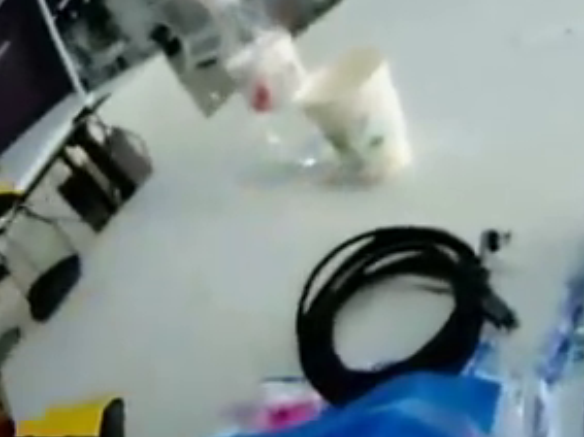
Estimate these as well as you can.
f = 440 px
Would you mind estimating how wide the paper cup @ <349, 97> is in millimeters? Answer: 55 mm
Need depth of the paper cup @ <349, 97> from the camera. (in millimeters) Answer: 271 mm
